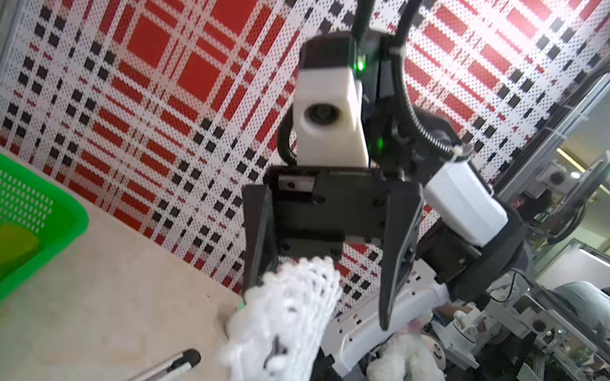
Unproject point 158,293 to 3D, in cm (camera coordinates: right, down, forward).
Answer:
(-27.3, 18.0, 59.2)

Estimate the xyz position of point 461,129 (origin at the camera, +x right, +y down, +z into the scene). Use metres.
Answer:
(0.317, -0.115, 0.760)

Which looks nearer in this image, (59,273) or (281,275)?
(281,275)

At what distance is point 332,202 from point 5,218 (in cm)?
53.0

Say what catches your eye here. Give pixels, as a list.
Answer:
- net [285, 312]

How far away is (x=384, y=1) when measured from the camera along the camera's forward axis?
68.3cm

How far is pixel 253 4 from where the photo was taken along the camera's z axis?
2.164 feet

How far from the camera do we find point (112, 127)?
0.692 metres

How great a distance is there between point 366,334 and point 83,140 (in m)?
0.673

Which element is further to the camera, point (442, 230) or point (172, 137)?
point (172, 137)

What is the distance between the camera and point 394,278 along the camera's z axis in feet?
0.700

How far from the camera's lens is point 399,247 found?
0.215 meters

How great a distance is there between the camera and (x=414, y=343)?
34.50 inches

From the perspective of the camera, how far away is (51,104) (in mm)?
670

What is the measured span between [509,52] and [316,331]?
0.787 metres

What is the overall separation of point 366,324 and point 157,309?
352 millimetres

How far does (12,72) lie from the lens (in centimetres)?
64.8

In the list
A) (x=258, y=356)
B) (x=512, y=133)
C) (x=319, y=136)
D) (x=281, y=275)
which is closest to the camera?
(x=258, y=356)
